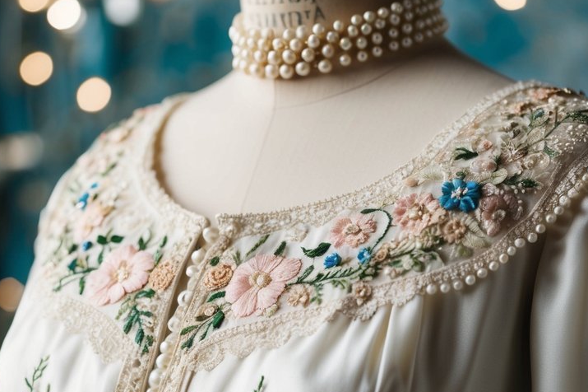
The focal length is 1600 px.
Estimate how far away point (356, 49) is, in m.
0.85
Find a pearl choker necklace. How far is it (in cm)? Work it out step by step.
Location: (337, 39)
Opposite edges: (233, 59), (445, 17)
Size in the image = √((445 - 233)² + (59 - 17)²) = 216 px
Physical size ≈ 11.5 cm
Distance from the camera = focal length · physical size / size in the image = 1600 · 11.5 / 216 = 85.2 cm
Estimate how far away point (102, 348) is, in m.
0.82
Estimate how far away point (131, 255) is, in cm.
84.8
